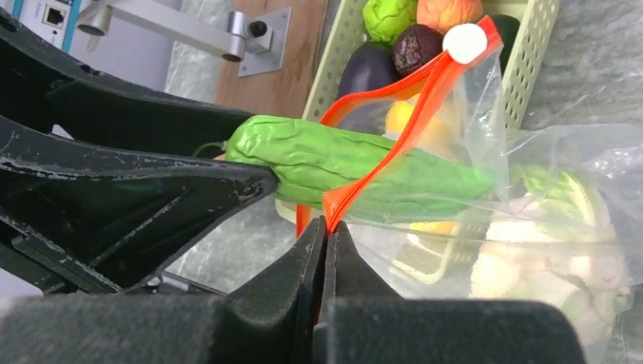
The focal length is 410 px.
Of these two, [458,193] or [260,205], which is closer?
[458,193]

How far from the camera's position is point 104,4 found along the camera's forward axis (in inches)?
18.43

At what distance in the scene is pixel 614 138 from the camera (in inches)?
12.35

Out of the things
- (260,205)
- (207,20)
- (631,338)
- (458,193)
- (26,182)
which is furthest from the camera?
(207,20)

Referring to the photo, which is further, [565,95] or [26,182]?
[565,95]

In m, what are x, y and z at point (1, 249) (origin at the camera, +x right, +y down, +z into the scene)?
(-0.113, 0.024, 0.152)

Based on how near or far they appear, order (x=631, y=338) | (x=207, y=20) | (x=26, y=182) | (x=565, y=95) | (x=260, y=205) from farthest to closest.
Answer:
(x=207, y=20) → (x=260, y=205) → (x=565, y=95) → (x=631, y=338) → (x=26, y=182)

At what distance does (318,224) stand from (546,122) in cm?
31.5

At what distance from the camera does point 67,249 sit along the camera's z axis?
0.159 metres

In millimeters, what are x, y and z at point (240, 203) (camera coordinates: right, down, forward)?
(-36, 10, 189)

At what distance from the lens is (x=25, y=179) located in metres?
0.146

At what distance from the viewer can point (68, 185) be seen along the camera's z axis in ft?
0.506

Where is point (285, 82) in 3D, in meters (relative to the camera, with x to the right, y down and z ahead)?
(-0.050, -0.144, 0.594)

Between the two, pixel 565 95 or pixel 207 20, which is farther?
pixel 207 20

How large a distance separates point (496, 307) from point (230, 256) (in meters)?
0.620

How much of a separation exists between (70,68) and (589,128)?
35.6 centimetres

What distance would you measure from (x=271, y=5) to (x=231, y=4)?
138 mm

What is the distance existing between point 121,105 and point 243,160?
0.059 metres

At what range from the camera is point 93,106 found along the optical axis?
7.29 inches

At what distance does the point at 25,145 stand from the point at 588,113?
0.387 meters

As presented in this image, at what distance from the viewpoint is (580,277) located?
0.243 m

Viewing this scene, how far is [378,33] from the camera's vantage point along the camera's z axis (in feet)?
1.455

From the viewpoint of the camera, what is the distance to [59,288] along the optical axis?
173mm
